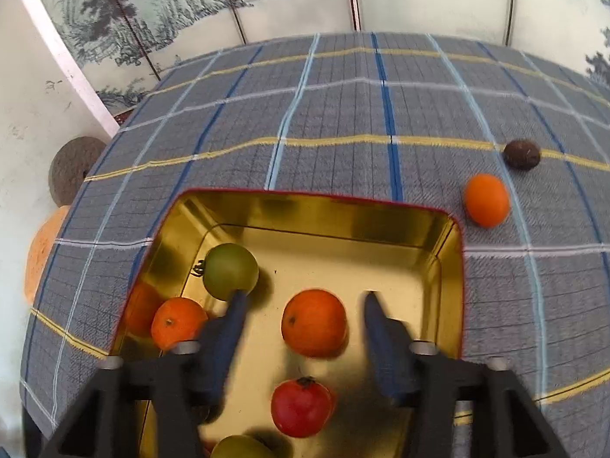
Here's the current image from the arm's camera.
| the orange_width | 4 cm |
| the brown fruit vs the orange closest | the orange |
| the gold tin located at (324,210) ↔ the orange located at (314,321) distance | 6 cm |
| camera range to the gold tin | 15 cm |
